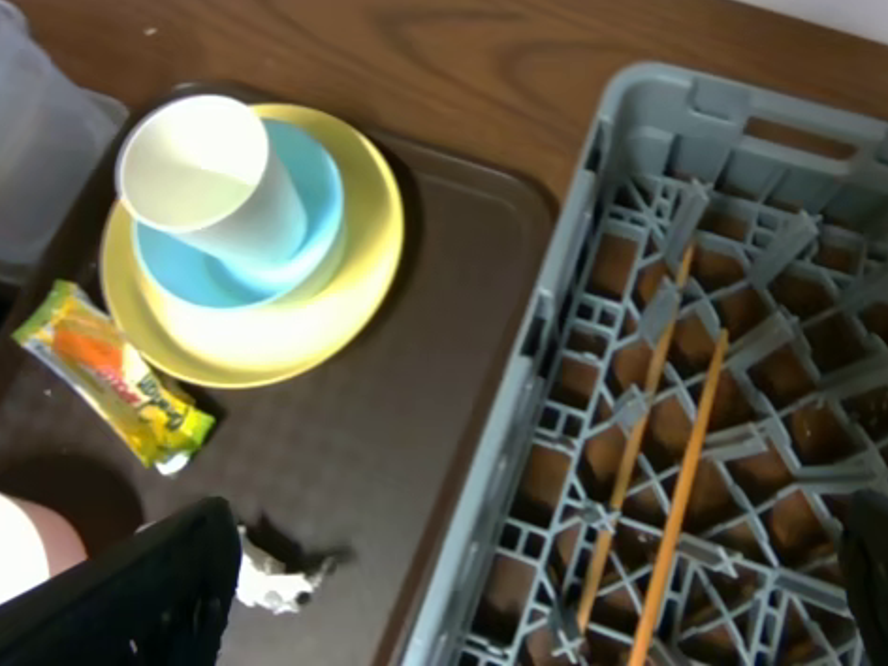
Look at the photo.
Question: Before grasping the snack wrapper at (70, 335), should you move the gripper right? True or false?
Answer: false

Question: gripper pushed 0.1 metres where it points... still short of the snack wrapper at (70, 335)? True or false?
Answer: true

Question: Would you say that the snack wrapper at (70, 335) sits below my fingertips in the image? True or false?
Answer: false

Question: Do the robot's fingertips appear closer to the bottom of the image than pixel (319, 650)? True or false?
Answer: false

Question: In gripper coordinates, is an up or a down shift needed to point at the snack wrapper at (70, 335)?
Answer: down

